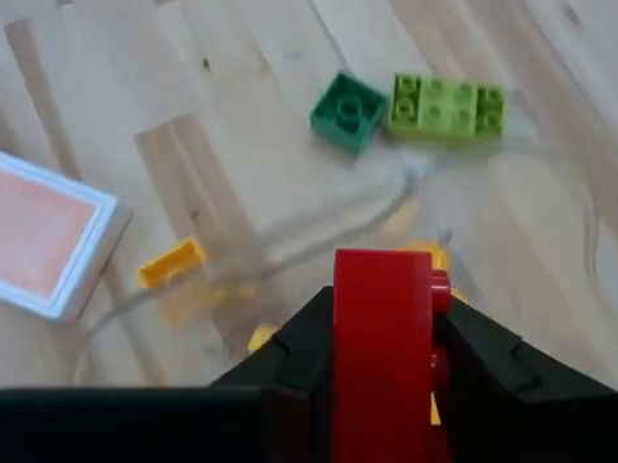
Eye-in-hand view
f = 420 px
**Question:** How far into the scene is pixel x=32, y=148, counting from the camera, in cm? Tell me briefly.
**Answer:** Along the camera's viewing axis, pixel x=32, y=148 is 25.2 centimeters out.

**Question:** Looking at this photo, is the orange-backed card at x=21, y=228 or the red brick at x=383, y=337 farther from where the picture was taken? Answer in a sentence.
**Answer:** From the camera's viewpoint, the farther of the orange-backed card at x=21, y=228 and the red brick at x=383, y=337 is the orange-backed card.

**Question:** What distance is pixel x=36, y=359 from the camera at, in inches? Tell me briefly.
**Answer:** The range from the camera to pixel x=36, y=359 is 9.0 inches.

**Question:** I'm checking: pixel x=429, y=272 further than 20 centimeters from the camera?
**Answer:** no

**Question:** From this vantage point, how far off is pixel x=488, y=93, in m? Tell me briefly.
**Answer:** From the lens, pixel x=488, y=93 is about 0.224 meters away.

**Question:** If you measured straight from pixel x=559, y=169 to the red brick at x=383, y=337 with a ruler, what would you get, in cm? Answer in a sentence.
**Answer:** The 3D distance between pixel x=559, y=169 and the red brick at x=383, y=337 comes to 21.3 centimeters.

